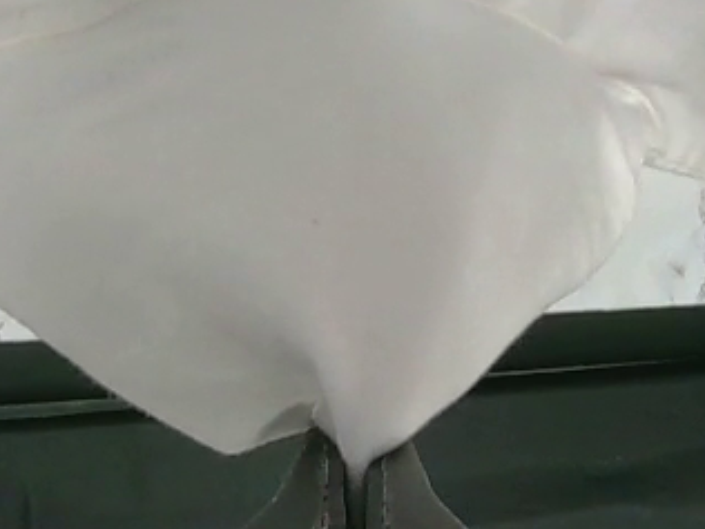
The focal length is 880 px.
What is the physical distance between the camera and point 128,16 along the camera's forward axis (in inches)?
10.90

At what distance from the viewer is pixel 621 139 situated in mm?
347

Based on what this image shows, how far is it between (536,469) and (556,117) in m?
0.157

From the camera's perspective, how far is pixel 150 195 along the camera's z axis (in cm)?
27.5

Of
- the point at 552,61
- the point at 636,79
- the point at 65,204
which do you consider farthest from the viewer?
the point at 636,79

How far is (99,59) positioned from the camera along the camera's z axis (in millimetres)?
274

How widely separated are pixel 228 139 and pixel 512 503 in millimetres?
208

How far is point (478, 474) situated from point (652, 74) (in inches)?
7.02

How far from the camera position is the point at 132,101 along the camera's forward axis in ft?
0.902

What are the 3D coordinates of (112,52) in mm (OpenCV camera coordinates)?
(-73, -65, 275)

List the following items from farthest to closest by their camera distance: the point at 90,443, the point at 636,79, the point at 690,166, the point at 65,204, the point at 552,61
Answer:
the point at 690,166 > the point at 636,79 > the point at 552,61 > the point at 90,443 > the point at 65,204

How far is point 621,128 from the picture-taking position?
1.140ft

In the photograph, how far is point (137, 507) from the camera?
0.315 meters

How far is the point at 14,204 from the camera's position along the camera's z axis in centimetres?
27.1

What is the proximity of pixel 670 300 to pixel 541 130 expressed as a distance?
0.404 ft

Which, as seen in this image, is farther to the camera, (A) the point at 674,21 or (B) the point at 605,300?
(B) the point at 605,300

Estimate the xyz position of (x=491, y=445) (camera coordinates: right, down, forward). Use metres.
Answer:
(0.060, 0.078, 0.369)

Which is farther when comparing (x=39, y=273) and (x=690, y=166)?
(x=690, y=166)

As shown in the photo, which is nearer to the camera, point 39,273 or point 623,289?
point 39,273

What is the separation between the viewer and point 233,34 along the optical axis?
11.13 inches

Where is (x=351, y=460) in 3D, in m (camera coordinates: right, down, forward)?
(0.000, 0.028, 0.123)

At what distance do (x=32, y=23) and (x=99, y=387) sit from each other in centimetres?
12.0

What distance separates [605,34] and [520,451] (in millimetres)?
175
